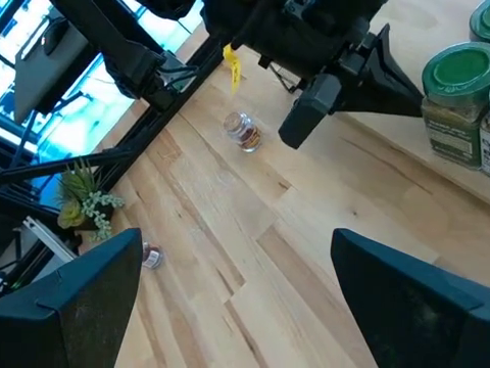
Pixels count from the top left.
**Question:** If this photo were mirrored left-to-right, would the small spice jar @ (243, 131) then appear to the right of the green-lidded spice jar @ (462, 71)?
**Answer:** yes

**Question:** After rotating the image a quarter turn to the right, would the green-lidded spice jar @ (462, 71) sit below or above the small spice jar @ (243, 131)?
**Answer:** below

